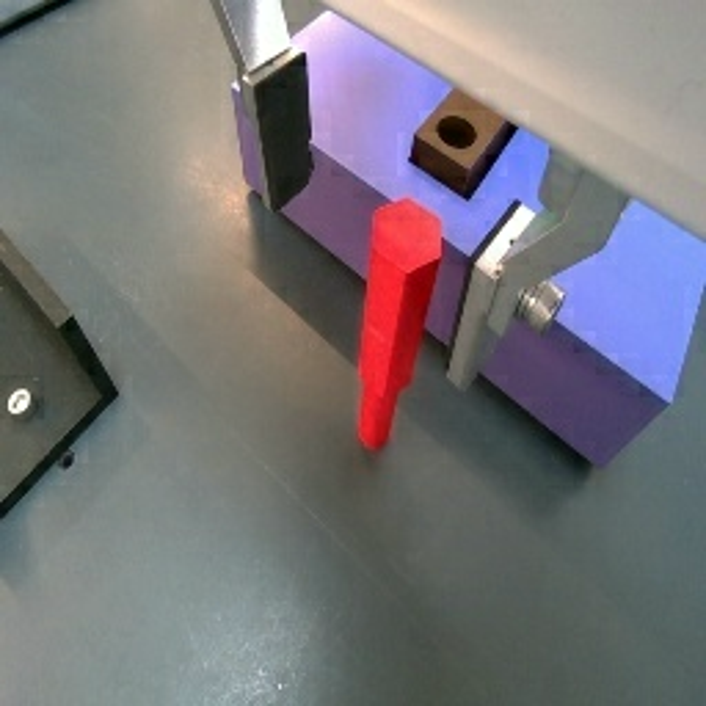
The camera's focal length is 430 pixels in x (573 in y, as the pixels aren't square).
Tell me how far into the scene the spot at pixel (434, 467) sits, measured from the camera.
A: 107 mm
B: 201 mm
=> B: 201 mm
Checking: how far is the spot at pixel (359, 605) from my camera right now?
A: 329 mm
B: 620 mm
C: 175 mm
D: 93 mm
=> C: 175 mm
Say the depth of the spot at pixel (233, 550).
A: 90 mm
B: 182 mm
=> B: 182 mm
